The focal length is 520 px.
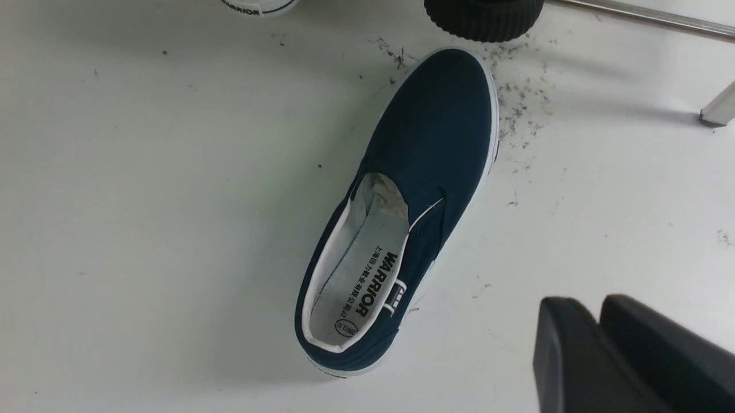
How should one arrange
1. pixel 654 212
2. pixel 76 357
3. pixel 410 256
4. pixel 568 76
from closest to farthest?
pixel 410 256, pixel 76 357, pixel 654 212, pixel 568 76

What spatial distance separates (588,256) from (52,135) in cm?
46.2

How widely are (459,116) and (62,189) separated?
0.331 meters

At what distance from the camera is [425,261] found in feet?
1.212

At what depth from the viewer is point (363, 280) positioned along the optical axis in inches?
15.22

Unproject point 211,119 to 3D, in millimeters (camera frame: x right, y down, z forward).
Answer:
(-146, -85, 456)

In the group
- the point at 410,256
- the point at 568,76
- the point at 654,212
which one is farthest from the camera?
the point at 568,76

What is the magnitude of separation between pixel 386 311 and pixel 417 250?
0.165ft

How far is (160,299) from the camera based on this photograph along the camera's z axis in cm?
40.3

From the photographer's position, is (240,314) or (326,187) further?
(326,187)

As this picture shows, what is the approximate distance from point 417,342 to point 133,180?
26.9 centimetres

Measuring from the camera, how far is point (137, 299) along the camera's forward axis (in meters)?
0.404

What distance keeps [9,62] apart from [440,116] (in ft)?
1.334

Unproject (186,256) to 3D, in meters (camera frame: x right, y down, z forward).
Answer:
(-0.153, 0.032, 0.415)

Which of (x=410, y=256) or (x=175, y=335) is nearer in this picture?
(x=410, y=256)

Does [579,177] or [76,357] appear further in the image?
[579,177]

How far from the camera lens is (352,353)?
321 mm

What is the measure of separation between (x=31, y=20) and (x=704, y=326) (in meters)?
0.646

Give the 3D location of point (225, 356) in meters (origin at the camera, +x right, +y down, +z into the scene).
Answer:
(-0.114, 0.105, 0.389)

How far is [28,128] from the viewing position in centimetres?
45.7

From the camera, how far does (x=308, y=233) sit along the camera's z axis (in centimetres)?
42.0

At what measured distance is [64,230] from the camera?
423 millimetres

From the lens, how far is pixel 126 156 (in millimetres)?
445
